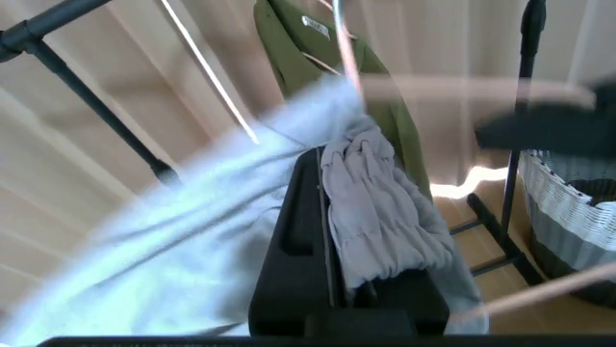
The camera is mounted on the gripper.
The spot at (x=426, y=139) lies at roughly 92.2 centimeters from the camera.
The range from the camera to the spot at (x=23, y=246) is 94.8 centimeters.
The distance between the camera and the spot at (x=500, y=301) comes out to 93.8 centimeters.
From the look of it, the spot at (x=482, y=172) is 110.1 centimeters from the camera.
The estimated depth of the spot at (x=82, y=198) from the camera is 86.2 centimeters.
